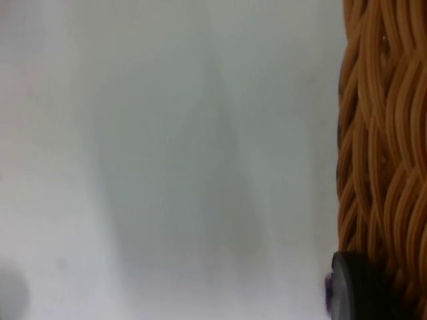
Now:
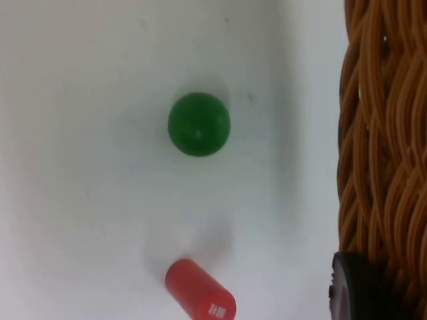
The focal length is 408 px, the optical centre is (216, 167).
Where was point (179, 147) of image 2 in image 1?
out of view
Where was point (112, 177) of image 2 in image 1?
out of view
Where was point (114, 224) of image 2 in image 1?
out of view
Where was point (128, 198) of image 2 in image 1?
out of view
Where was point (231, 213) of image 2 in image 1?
out of view
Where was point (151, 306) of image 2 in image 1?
out of view
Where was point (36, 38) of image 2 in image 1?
out of view
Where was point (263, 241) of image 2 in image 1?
out of view
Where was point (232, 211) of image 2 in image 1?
out of view
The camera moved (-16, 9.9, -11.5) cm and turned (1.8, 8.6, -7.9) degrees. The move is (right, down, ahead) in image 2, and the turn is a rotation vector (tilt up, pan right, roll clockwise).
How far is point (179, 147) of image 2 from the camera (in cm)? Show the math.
Match in image 1: out of view, so can't triangulate
Depth ~ 28.3 cm
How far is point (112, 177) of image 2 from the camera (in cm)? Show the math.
Match in image 1: out of view, so can't triangulate
Depth ~ 28.6 cm
